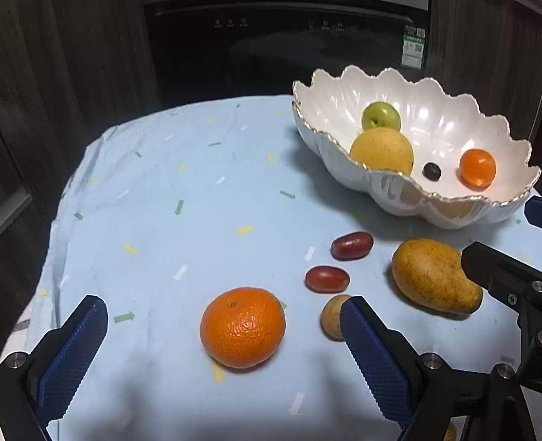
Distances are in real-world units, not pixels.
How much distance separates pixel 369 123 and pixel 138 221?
0.262 metres

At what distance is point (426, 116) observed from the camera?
1.172 feet

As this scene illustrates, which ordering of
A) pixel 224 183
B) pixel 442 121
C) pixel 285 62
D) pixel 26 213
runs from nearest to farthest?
pixel 224 183, pixel 442 121, pixel 26 213, pixel 285 62

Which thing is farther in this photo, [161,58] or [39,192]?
[161,58]

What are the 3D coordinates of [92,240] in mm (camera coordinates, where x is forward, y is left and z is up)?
(215, 147, -18)

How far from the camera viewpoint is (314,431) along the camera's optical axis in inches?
5.13

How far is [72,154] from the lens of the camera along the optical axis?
465mm

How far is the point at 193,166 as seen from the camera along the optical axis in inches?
11.84

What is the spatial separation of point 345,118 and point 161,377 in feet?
1.096

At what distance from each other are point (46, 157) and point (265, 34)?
18.66 inches

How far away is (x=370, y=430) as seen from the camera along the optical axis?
0.129 meters

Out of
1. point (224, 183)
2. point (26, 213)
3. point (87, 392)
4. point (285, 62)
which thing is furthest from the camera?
point (285, 62)

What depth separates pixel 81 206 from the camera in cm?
24.1

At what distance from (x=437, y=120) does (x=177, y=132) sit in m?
0.352

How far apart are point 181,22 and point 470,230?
625 millimetres

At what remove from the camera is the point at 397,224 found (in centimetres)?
24.8

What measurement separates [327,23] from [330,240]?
0.453m

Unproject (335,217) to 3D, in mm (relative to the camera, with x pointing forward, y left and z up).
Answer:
(253, -56, 2)

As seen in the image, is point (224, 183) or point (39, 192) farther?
point (39, 192)

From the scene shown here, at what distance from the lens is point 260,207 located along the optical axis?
10.17 inches

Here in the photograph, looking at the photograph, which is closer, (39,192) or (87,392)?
(87,392)

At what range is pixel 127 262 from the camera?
20.6 centimetres

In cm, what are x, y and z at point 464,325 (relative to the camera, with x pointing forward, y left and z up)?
(17.4, -14.4, -7.5)
